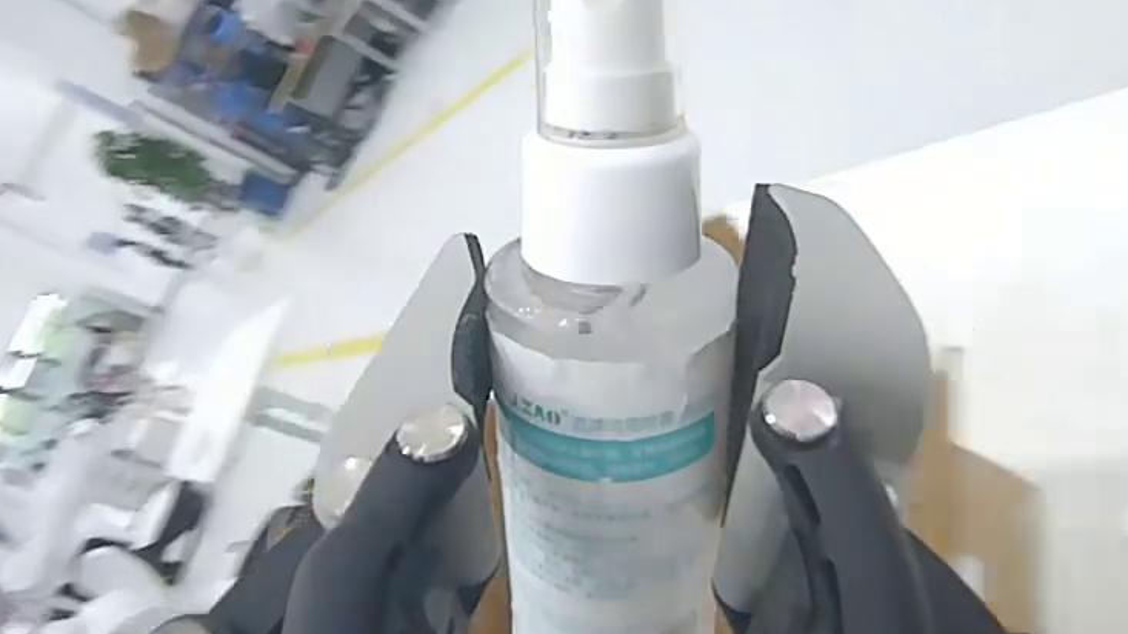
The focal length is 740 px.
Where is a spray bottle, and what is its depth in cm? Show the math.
Location: (608, 306)
Endpoints: (491, 331), (731, 331)
Apparent size = 731 − 491 = 240 px
Actual size ≈ 3.5 cm
Depth = focal length × actual size / apparent size = 740 × 3.5 / 240 = 10.8 cm
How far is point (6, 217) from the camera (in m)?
5.999
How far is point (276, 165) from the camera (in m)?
5.810
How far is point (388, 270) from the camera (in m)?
3.977
